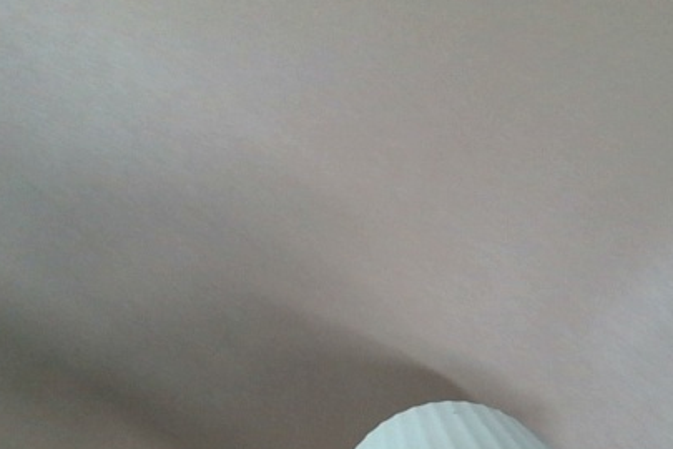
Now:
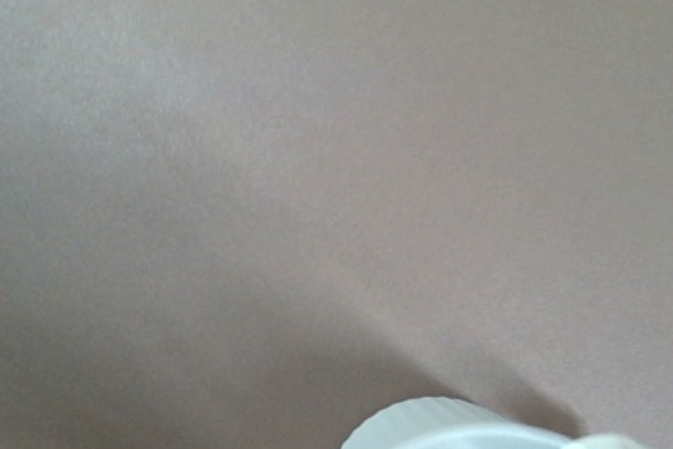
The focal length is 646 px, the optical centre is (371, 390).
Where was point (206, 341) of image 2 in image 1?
[44, 283]
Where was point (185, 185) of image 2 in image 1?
[0, 159]
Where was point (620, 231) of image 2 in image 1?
[362, 123]
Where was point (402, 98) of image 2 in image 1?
[154, 48]
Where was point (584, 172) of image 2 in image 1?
[319, 77]
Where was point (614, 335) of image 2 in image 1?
[374, 215]
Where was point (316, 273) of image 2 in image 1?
[116, 211]
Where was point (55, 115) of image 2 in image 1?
out of view
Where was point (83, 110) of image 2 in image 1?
out of view
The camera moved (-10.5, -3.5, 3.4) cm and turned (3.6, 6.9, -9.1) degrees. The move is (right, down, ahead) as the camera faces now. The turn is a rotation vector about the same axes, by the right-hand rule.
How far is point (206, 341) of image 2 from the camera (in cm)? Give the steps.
Same point in image 1: (44, 283)
Lens distortion: small
Corrected for the turn = (44, 283) rotated by (-3.6, -6.9, 9.1) degrees = (-36, 259)
Parallax in x = -36 − 206 = -242 px
Pixels from centre = -36 − 371 = -407 px
Depth = (focal length × move right − pixels from centre × move ahead) / parallax = (646 × (-10.5) − (-407) × 3.4) / (-242) = (-6783 − (-1383.8)) / (-242) = -5399.2 / (-242) = 22.3 cm
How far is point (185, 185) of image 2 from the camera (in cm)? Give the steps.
Same point in image 1: (0, 159)
Lens distortion: small
Corrected for the turn = (0, 159) rotated by (-3.6, -6.9, 9.1) degrees = (-59, 123)
Parallax in x = -59 − 185 = -244 px
Pixels from centre = -59 − 371 = -430 px
Depth = (focal length × move right − pixels from centre × move ahead) / parallax = (646 × (-10.5) − (-430) × 3.4) / (-244) = (-6783 − (-1462)) / (-244) = -5321 / (-244) = 21.8 cm
